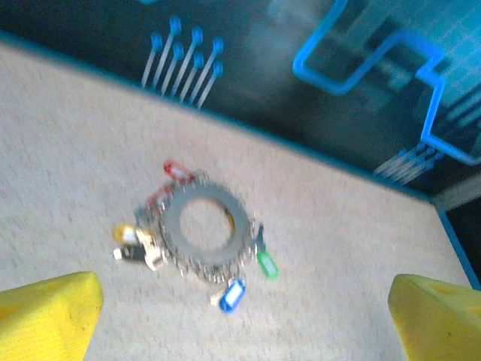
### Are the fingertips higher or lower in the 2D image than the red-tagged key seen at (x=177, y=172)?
lower

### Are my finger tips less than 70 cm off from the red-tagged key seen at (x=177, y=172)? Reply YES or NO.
YES

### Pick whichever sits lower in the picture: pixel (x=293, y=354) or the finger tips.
pixel (x=293, y=354)

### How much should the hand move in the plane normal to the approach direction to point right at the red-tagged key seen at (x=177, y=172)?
10.6 cm left / 12.6 cm down

